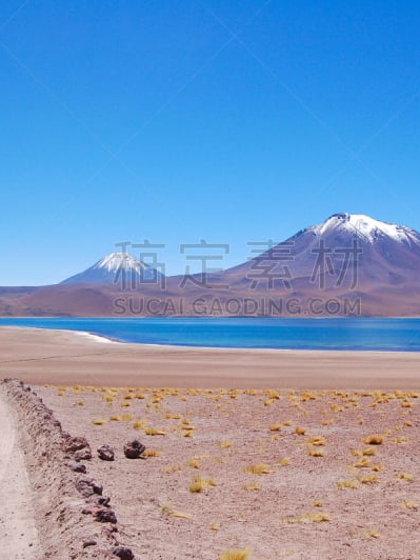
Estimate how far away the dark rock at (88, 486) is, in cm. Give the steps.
Edge pixels: (75, 487), (102, 487)
Actual span ~ 31.4 cm
Apparent span = 102 - 75 = 27 px
Focal length ~ 680 px
Distance from the camera = focal length * actual span / apparent span = 680 * 31.4 / 27 = 790.8 cm
